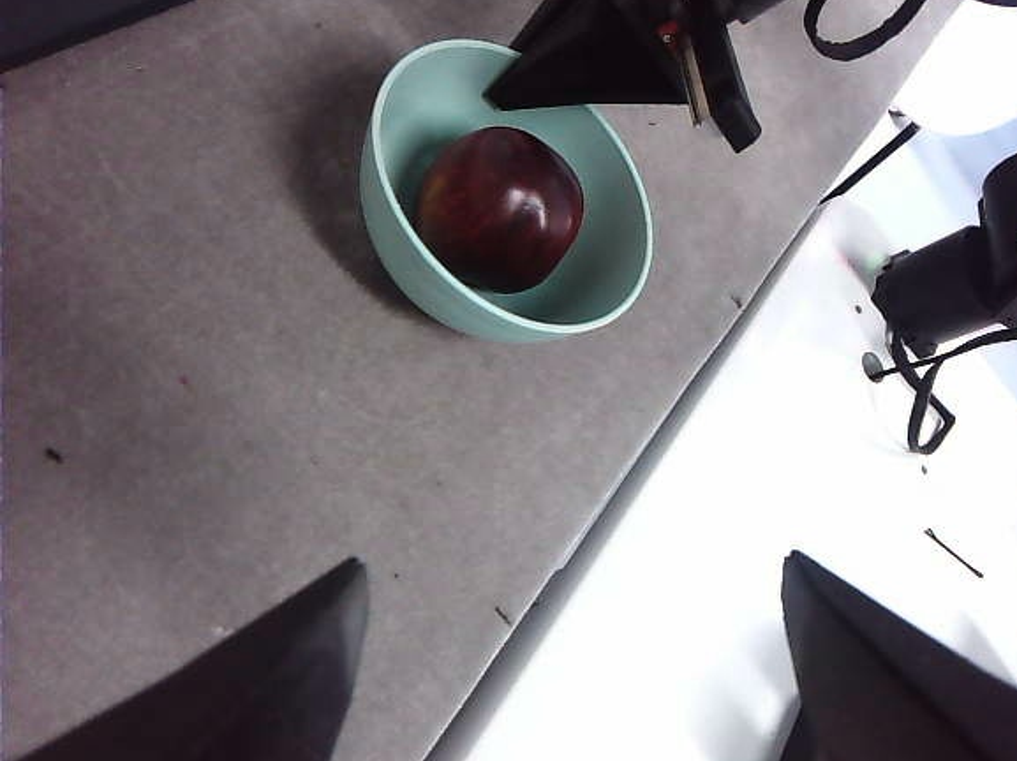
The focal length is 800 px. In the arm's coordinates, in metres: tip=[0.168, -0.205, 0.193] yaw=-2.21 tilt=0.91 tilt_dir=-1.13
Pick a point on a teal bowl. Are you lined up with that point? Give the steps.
Teal bowl: at (432, 103)
Going straight down, the gripper lands at: (302, 661)
Error right in the picture ~ 0.011 m
Error up in the picture ~ 0.203 m
Picture right, in the arm's axes = (cos(yaw), sin(yaw)) = (cos(-2.21), sin(-2.21)) = (-0.597, -0.803)
Picture up, in the arm's axes = (-sin(yaw), cos(yaw)) = (0.803, -0.597)
Move = error right * picture right + error up * picture up = 0.011 * (-0.597, -0.803) + 0.203 * (0.803, -0.597) = (0.156, -0.130) m
Goal = tip + move = (0.168, -0.205) + (0.156, -0.130) = (0.324, -0.335) m
Length of the move = sqrt(0.156**2 + (-0.130)**2) = 0.203 m
Lined up (within 0.02 m)? 0.203 >= 0.02, so no
